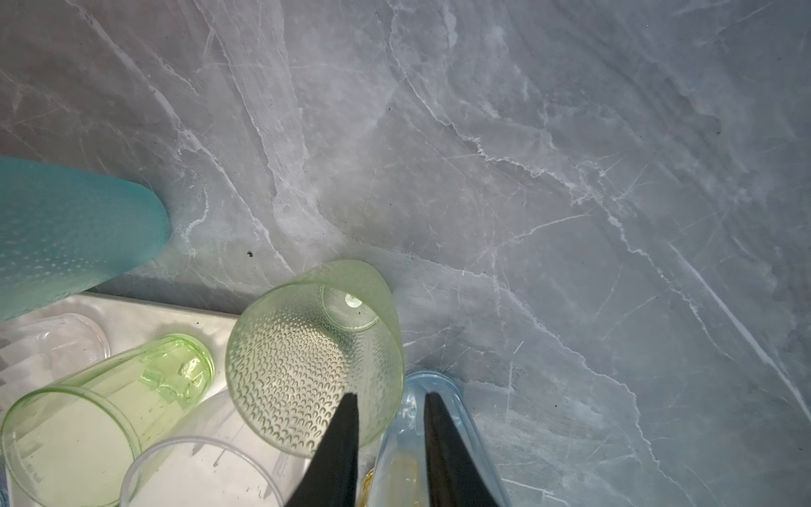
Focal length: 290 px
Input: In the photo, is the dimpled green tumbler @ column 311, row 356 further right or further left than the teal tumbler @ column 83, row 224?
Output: right
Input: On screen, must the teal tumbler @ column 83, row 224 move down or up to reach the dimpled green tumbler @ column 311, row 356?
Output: down
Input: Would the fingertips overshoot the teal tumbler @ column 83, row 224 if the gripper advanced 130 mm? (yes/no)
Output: yes
